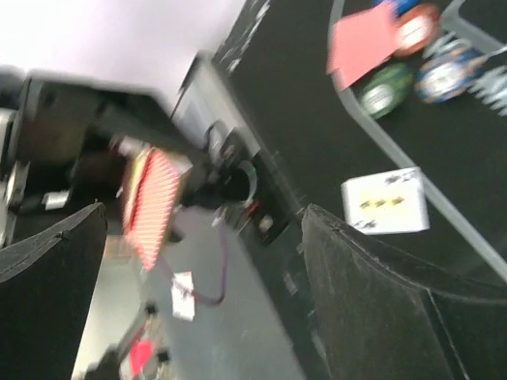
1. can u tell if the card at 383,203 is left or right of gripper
right
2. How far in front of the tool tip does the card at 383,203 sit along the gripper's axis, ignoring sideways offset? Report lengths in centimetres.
15.0 centimetres
